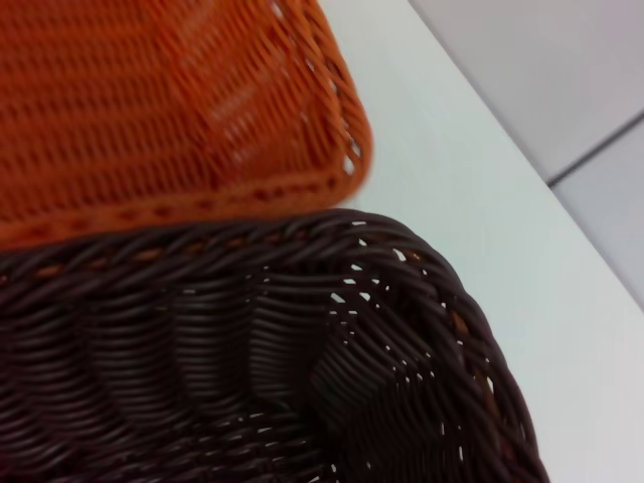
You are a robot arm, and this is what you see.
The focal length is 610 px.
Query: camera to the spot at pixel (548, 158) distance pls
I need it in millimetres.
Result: 381 mm.
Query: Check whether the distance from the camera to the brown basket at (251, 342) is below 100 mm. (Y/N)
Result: N.
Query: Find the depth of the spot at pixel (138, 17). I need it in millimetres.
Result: 309 mm.
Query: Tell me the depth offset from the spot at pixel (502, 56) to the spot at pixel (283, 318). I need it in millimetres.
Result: -164 mm.
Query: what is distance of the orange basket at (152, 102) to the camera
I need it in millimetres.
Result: 292 mm.
